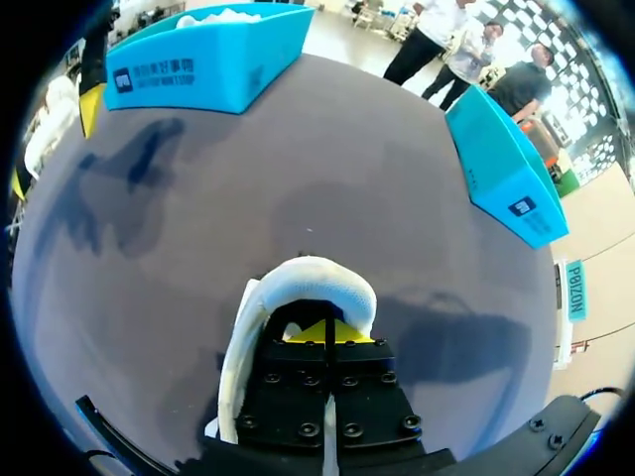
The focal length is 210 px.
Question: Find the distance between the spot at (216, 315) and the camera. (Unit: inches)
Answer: approx. 6.1 inches

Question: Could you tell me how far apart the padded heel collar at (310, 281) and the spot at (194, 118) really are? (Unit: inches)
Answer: approx. 11.7 inches

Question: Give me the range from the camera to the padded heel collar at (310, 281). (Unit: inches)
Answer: approx. 3.4 inches

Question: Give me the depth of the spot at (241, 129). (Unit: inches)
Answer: approx. 8.9 inches

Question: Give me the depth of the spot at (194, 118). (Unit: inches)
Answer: approx. 8.3 inches

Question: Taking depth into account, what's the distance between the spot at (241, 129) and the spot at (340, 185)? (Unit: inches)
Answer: approx. 6.0 inches

